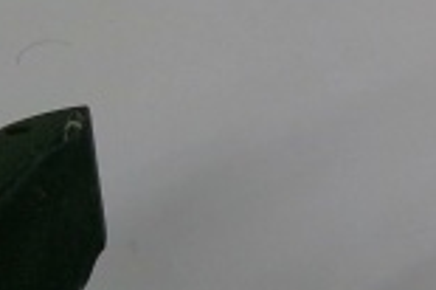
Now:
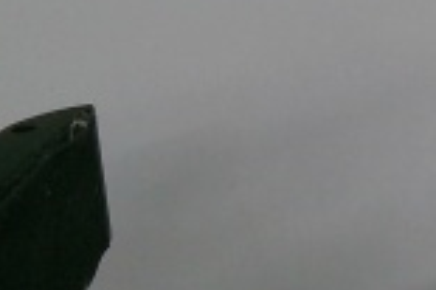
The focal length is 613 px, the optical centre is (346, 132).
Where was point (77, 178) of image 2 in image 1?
on the gripper
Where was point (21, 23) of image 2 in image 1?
out of view
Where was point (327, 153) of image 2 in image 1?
out of view
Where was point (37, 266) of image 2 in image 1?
on the gripper
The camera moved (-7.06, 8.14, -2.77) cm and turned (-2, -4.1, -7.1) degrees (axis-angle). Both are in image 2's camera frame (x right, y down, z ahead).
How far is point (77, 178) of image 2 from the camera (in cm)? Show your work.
In image 1: it moves with the camera, so can't triangulate
Depth by eye: about 8.6 cm
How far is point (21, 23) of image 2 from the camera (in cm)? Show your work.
In image 1: out of view, so can't triangulate
Depth by eye: about 15.7 cm
